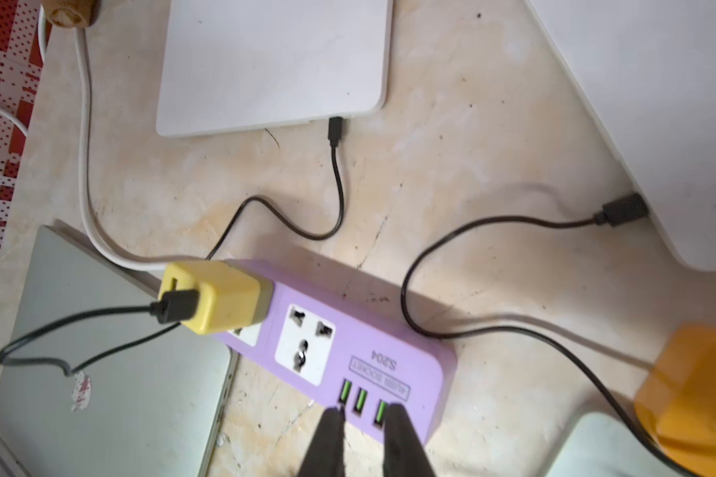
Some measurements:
**Should the hand be moved left or right to match up with the white laptop at pixel (278, 31)?**
left

**If the gripper moves 0.2 meters in the direction it points, is it still short of the purple power strip, or not? (yes/no)**
no

**What's the horizontal offset of the purple power strip from the tool tip in this view?**
0.021 meters left

**How far in front of the tool tip does the white laptop at pixel (278, 31) sit along the gripper's axis, ignoring sideways offset?**
around 0.223 meters

**in my own camera frame should I move up or down so I'm pointing straight at the white laptop at pixel (278, 31)**
up

